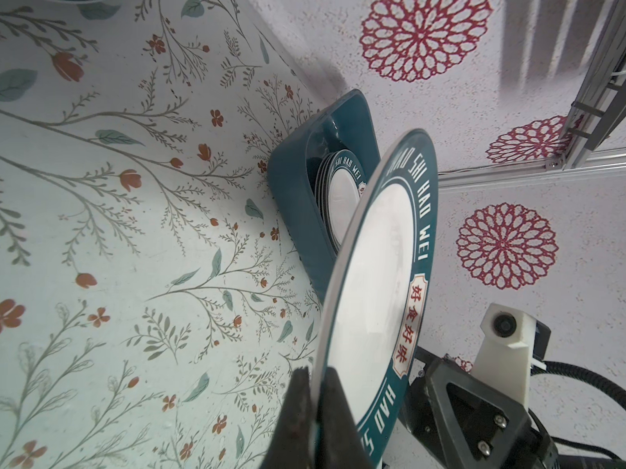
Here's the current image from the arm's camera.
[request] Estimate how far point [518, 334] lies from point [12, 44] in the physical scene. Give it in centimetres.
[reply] 40.2 centimetres
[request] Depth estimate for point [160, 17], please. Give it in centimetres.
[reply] 22.6 centimetres
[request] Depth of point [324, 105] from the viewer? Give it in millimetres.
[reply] 465 millimetres
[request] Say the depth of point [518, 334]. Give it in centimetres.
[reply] 22.0 centimetres
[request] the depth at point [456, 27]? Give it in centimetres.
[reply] 36.0 centimetres
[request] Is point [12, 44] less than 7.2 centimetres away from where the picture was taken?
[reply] no
